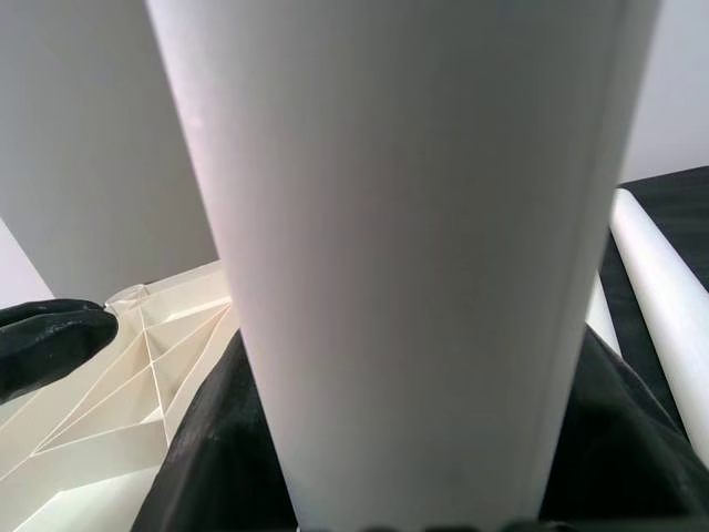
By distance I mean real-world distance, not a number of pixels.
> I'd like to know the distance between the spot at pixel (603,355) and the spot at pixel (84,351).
18.0 centimeters
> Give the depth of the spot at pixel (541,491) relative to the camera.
6.3 centimeters
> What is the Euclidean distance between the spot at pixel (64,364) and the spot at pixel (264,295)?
15.5 centimeters
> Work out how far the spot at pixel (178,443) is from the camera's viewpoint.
6.2 centimeters
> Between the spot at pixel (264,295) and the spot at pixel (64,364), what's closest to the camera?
the spot at pixel (264,295)
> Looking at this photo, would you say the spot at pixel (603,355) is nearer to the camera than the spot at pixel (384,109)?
no
